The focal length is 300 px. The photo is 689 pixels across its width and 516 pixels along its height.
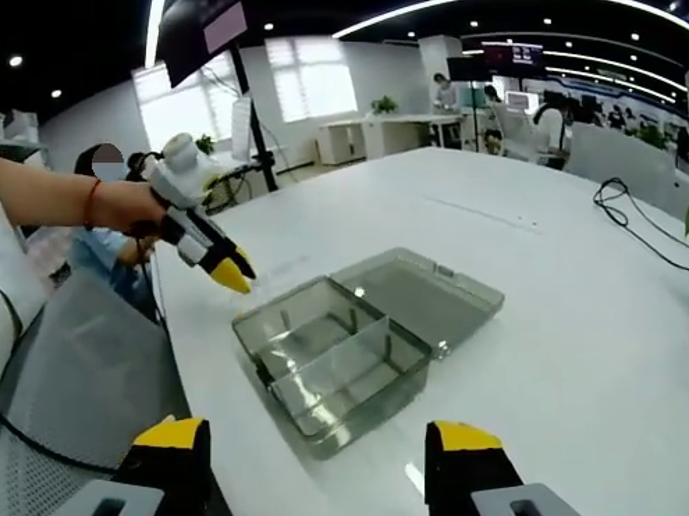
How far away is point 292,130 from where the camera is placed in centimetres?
481.9

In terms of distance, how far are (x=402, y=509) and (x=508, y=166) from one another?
1.03m

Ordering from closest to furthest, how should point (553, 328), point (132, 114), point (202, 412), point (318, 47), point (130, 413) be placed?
point (130, 413) → point (202, 412) → point (553, 328) → point (132, 114) → point (318, 47)

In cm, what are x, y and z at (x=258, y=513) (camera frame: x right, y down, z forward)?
(-5.7, 17.7, 14.0)

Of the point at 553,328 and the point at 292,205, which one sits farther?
the point at 292,205

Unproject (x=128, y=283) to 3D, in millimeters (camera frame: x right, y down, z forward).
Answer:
(-811, 72, 895)

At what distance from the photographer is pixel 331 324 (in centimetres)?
31.5

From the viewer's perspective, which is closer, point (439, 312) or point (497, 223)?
point (439, 312)

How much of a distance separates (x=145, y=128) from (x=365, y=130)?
346.0 centimetres

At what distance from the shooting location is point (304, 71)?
4555 millimetres

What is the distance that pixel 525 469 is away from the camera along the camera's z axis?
0.14 meters

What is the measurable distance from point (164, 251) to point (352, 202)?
0.48 meters

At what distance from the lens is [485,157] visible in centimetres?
99.7

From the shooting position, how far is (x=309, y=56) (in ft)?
14.78

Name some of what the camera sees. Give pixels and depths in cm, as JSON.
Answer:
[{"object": "divider", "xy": [331, 351], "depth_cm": 21.4}, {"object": "box", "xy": [352, 419], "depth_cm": 17.5}]

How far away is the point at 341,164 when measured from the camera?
4.80 meters

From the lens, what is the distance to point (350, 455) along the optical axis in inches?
7.12

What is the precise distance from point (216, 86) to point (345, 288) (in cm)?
516.2
